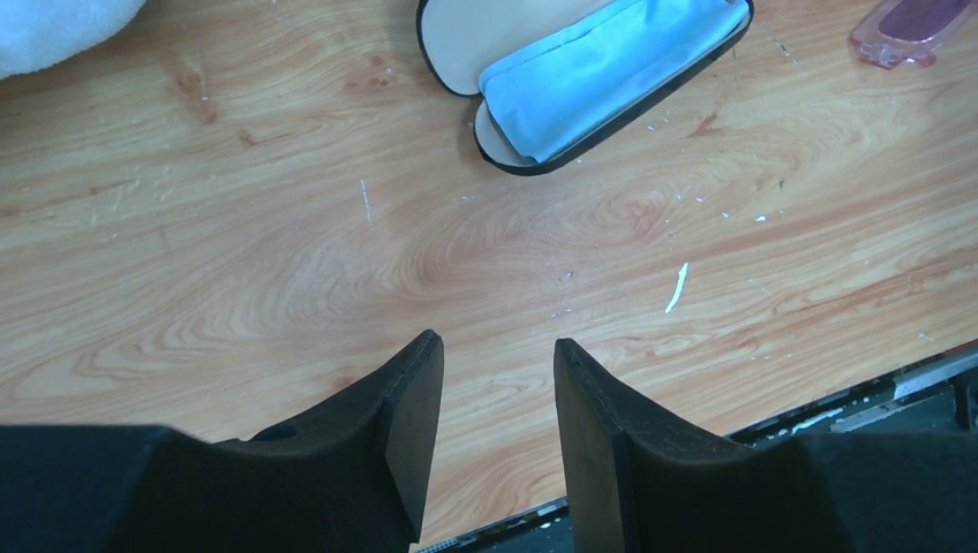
With a tolerance of 2 centimetres, is the gripper pointed at the light blue cloth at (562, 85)? -> No.
Please estimate how far the light blue cloth lies ahead of the gripper tips along its pointing axis. -> Roughly 16.9 centimetres.
